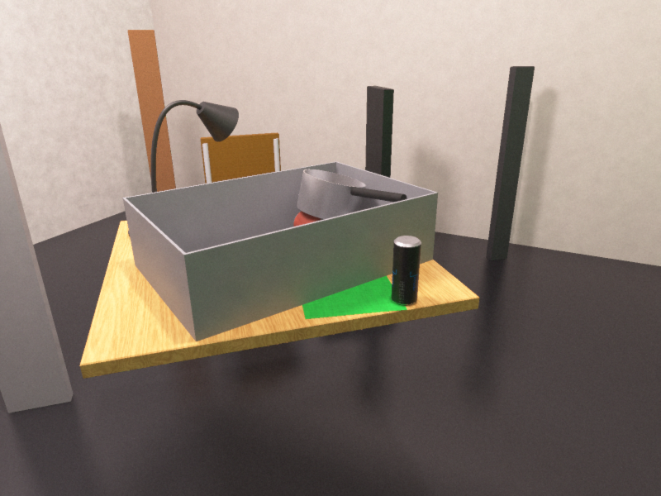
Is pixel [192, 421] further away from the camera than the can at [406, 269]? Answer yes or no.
Yes

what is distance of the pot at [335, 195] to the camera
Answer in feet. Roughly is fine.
Approximately 4 feet

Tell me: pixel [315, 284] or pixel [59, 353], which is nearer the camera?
Pixel [315, 284]

